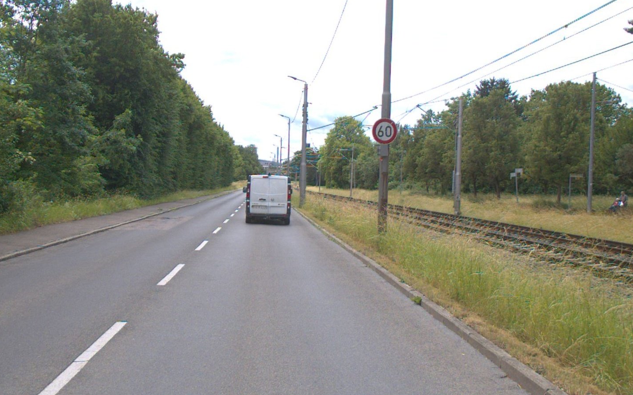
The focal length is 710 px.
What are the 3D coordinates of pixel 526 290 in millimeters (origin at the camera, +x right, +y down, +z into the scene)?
(2338, 986, 8083)

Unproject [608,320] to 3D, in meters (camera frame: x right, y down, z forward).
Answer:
(2.49, 1.00, 6.23)

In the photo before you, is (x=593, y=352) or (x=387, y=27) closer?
(x=593, y=352)

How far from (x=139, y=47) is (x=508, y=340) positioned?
39491mm

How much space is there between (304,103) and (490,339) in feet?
149

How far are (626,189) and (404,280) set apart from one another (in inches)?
1559

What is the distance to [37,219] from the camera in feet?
71.6

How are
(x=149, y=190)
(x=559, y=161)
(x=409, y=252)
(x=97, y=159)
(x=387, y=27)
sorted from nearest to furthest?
1. (x=409, y=252)
2. (x=387, y=27)
3. (x=97, y=159)
4. (x=149, y=190)
5. (x=559, y=161)

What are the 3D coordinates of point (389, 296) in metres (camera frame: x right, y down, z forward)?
(1.05, 1.36, 10.35)

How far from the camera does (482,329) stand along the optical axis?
24.9ft

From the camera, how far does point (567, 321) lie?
21.9ft

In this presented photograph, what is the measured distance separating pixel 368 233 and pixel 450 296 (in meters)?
8.97

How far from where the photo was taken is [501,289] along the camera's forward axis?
28.5ft

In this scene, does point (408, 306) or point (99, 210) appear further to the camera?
point (99, 210)

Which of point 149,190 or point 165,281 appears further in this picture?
point 149,190

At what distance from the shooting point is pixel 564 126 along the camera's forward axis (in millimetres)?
54556

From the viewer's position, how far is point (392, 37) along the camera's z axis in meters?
16.8

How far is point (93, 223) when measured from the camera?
25.6 meters

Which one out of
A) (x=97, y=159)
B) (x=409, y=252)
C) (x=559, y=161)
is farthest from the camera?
(x=559, y=161)

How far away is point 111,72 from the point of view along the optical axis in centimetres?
4414

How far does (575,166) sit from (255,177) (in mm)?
32935

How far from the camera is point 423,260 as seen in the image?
1300 cm

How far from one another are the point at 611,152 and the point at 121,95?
3007 centimetres
